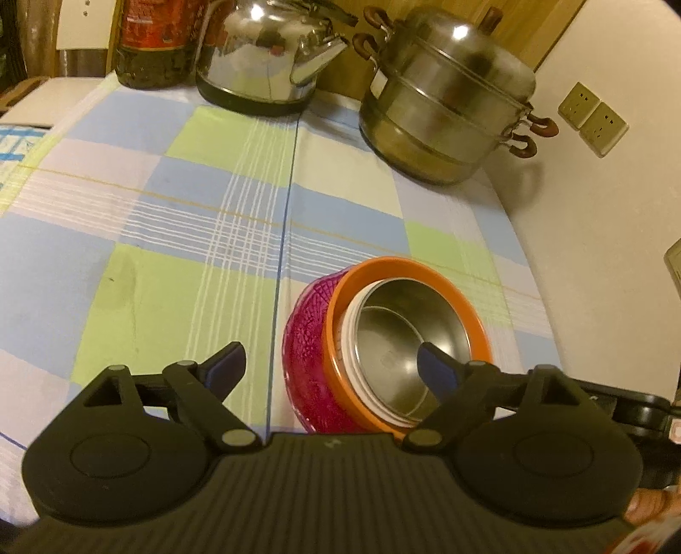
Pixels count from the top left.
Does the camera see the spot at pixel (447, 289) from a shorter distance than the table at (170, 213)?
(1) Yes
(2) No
(1) Yes
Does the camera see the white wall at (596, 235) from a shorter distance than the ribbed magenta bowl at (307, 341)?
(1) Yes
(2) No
(2) No
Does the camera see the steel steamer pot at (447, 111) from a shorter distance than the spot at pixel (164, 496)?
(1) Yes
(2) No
(2) No
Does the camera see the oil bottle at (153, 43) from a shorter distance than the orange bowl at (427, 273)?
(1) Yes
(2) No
(2) No
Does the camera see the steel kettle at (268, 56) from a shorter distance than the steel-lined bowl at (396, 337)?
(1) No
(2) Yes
(1) No
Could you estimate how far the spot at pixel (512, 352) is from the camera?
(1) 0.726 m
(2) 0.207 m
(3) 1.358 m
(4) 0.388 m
(4) 0.388 m
